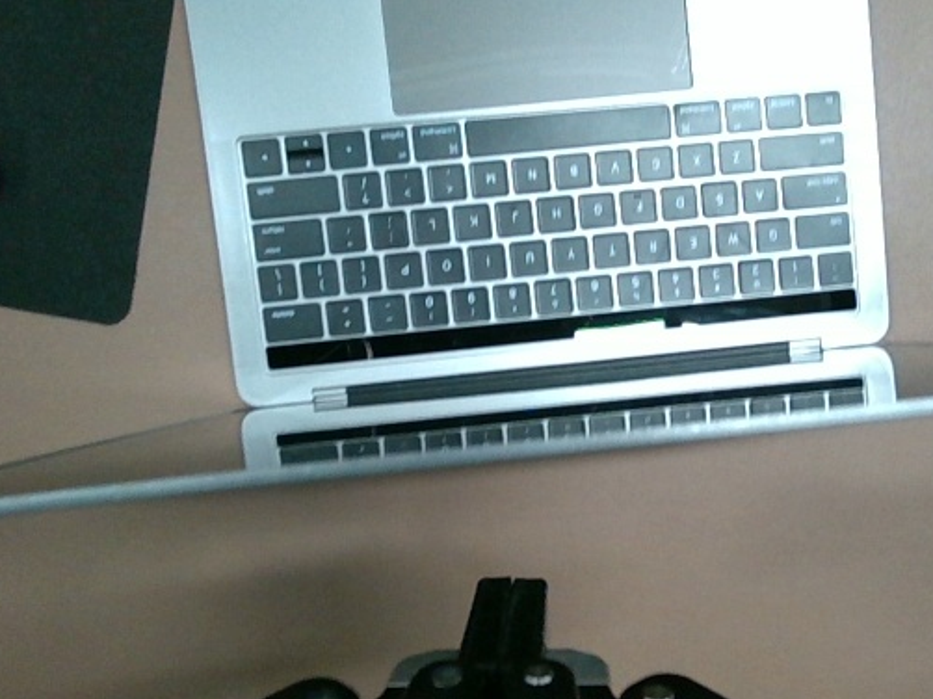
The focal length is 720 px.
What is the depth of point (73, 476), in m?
0.327
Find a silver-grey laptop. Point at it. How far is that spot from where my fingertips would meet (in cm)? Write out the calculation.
Where the fingertips would meet: at (512, 622), depth ≈ 16.4 cm
Silver-grey laptop: at (541, 155), depth ≈ 32.3 cm
Ahead = object depth − fingertip depth = 32.3 − 16.4 = 15.9 cm
Right of the fingertips ≈ 0.3 cm
Down from the fingertips ≈ -15.0 cm
Distance = √(ahead² + right² + down²) = √(15.9² + 0.3² + (-15.0)²) = 21.9 cm
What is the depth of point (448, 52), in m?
0.317
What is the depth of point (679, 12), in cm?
32.2
